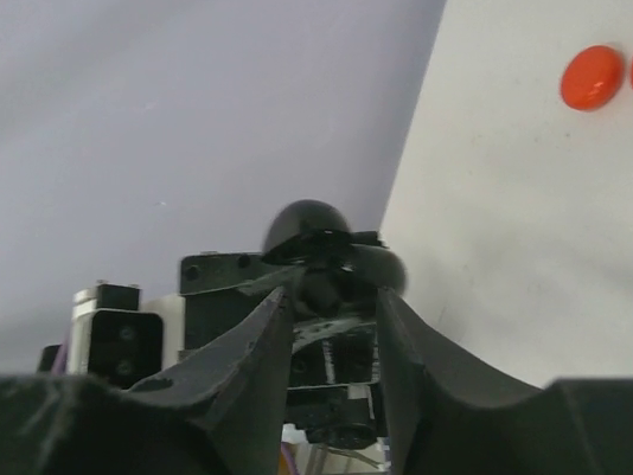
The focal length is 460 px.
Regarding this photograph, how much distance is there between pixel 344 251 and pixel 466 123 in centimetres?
42.5

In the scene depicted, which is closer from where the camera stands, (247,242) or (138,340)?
(138,340)

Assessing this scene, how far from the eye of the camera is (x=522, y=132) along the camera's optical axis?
0.430 m

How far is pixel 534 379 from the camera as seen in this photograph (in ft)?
1.213

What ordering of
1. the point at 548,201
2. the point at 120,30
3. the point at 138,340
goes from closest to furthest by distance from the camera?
the point at 138,340
the point at 548,201
the point at 120,30

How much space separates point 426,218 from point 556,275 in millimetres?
222

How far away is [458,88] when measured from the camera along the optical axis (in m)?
0.548

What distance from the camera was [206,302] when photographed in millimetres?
244

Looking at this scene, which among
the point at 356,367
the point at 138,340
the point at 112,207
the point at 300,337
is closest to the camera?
the point at 300,337

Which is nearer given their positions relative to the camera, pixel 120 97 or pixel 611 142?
pixel 611 142

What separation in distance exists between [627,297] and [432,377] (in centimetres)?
29.9

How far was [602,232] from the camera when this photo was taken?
1.088 ft

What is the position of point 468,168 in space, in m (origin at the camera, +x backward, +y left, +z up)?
(-0.502, -0.168, 0.076)

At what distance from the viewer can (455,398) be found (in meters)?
0.063

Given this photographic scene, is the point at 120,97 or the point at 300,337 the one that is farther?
the point at 120,97

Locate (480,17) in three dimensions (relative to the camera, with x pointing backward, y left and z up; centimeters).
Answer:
(-52.7, -19.1, 25.6)

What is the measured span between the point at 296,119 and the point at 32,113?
340mm

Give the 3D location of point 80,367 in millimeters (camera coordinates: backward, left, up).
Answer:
(-232, 117, -65)

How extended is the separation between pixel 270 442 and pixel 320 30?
0.651 meters

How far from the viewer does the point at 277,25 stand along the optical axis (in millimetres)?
644

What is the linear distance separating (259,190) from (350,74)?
22.2 cm

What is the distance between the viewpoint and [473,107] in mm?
513

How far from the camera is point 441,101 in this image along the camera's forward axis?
579 mm
